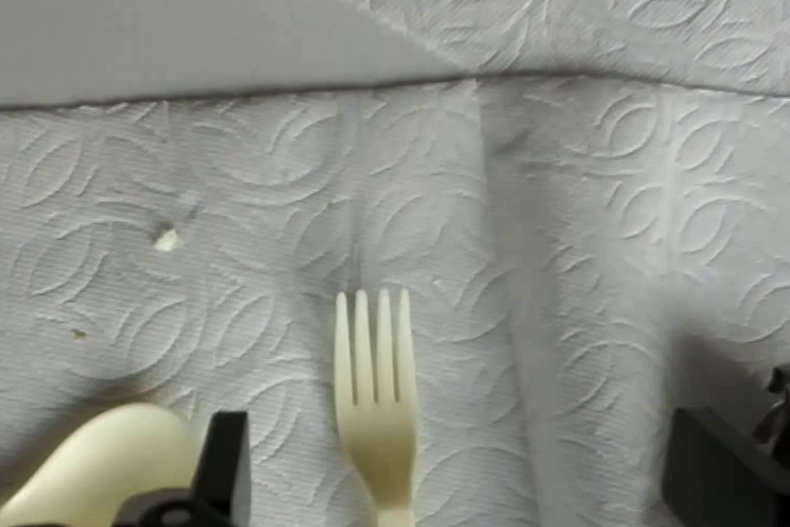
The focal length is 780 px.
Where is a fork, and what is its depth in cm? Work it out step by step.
Pixel: (374, 389)
Edge pixels: (350, 455), (416, 451)
Size in the image = sqrt((416 - 350)^2 + (455 - 451)^2) = 66 px
Real size: about 1.9 cm
Distance from the camera = focal length * real size / size in the image = 780 * 1.9 / 66 = 22.5 cm
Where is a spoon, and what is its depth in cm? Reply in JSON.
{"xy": [127, 453], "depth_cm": 21.3}
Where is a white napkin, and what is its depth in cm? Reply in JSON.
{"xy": [647, 240], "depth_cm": 23.4}
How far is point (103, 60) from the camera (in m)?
0.23
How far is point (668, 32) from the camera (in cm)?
25.6
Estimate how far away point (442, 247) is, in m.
0.24
